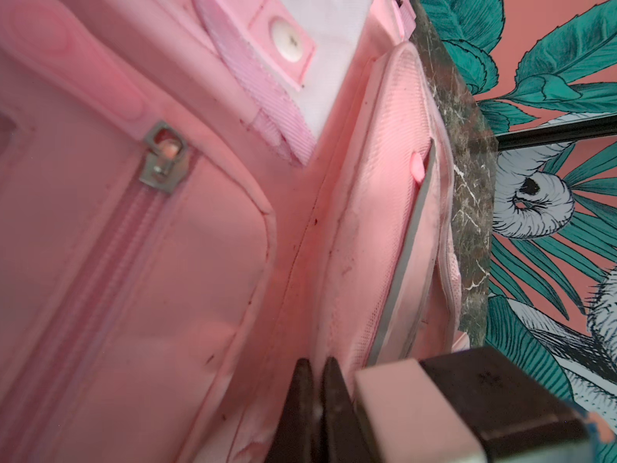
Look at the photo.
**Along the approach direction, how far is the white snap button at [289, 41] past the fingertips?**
approximately 2.0 inches

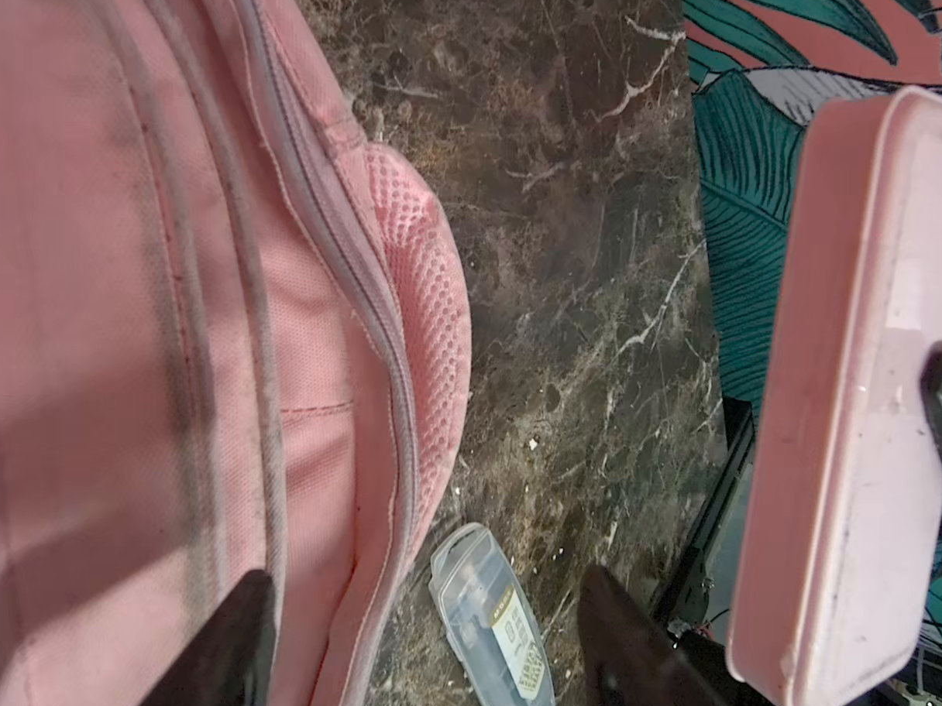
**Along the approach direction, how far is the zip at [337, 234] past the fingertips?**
approximately 2.6 inches

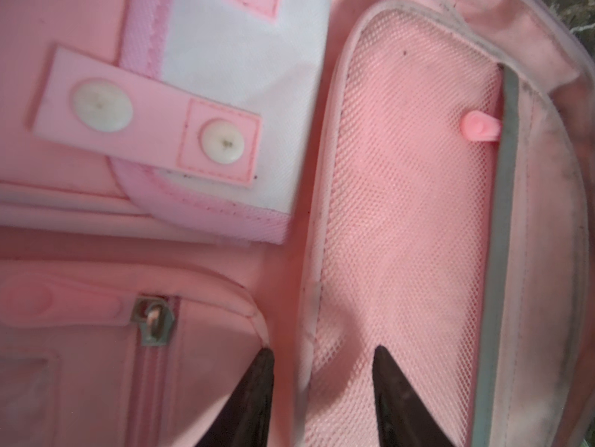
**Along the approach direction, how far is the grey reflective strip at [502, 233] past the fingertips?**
approximately 2.1 inches

